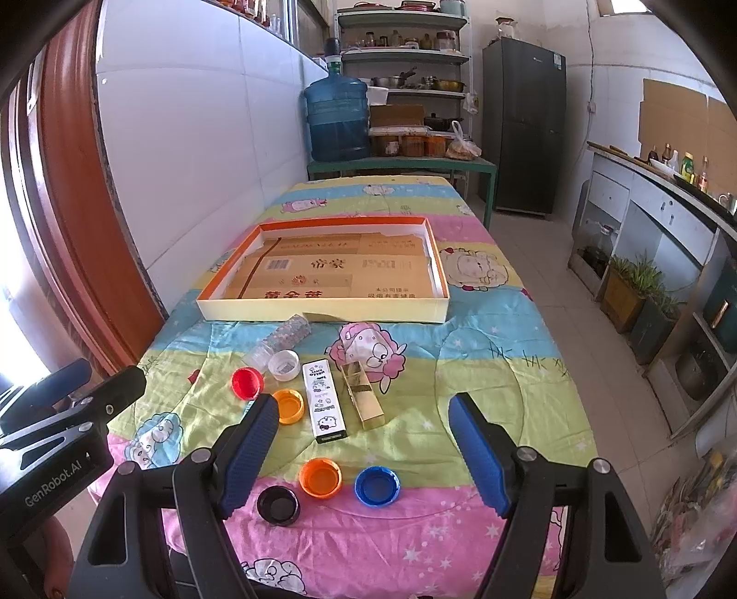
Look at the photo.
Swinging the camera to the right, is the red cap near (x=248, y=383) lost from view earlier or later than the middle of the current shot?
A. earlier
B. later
A
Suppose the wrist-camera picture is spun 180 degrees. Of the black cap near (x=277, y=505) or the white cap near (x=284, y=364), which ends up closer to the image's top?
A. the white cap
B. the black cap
B
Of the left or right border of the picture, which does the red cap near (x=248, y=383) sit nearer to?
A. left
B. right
A
